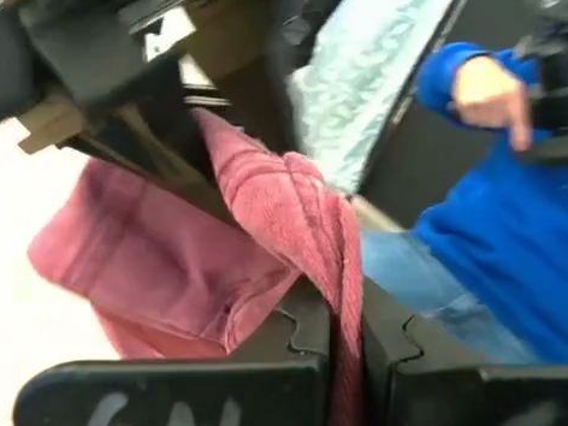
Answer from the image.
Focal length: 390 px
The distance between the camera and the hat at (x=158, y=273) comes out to 16.2cm.
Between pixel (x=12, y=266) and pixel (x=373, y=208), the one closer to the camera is pixel (x=12, y=266).
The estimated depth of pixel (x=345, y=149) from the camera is 234.0cm.
